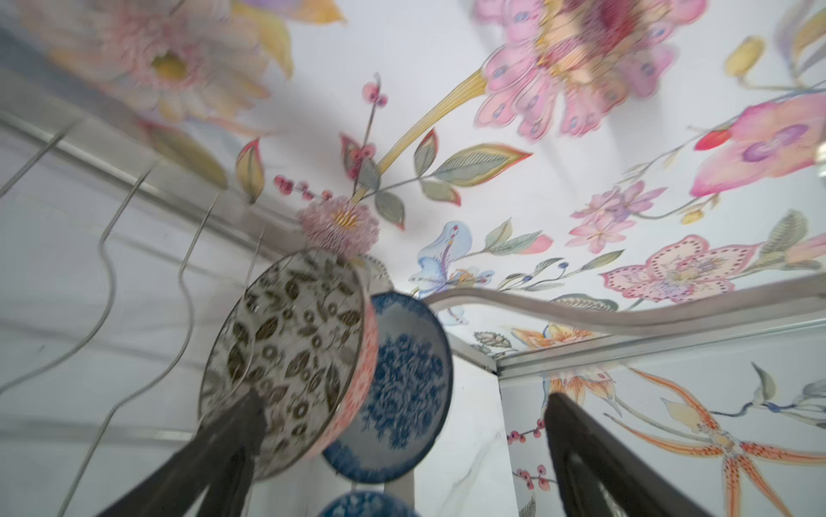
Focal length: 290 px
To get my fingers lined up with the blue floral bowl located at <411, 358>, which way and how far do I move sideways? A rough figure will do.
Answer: 1 centimetre right
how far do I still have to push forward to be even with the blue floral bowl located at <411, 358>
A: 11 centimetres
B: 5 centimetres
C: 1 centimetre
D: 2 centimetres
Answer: A: 11 centimetres
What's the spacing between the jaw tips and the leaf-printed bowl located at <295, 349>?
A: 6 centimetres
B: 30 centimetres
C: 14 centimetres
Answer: C: 14 centimetres
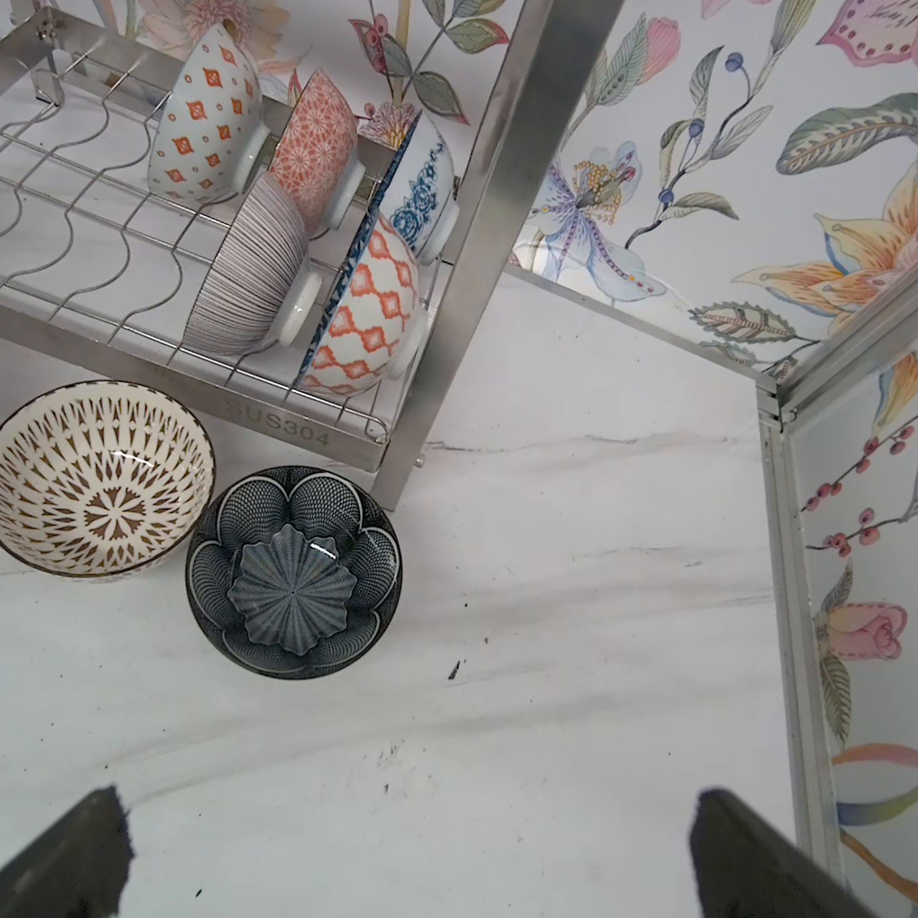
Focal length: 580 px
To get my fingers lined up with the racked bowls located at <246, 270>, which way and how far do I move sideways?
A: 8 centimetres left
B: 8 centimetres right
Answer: A: 8 centimetres left
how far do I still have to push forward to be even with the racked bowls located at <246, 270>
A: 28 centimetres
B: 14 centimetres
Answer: A: 28 centimetres
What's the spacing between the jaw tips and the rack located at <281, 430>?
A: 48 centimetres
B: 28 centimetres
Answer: B: 28 centimetres
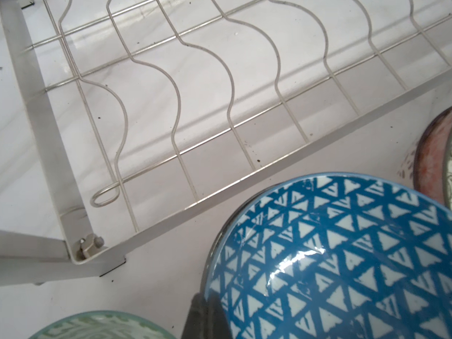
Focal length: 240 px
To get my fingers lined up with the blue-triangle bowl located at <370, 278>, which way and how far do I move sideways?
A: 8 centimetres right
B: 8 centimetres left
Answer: A: 8 centimetres right
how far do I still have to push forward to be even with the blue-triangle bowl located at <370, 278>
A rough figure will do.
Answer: 2 centimetres
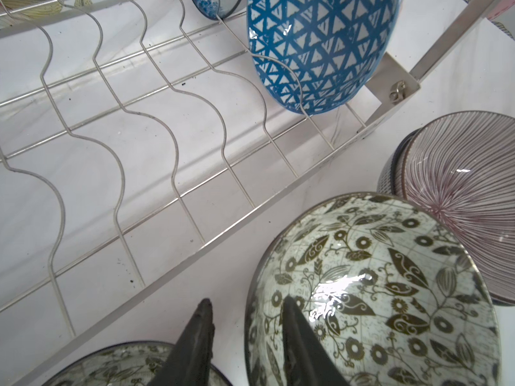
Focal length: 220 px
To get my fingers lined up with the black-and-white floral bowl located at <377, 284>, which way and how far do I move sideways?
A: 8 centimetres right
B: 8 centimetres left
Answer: A: 8 centimetres right
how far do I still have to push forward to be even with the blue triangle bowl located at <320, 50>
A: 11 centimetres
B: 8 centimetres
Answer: A: 11 centimetres
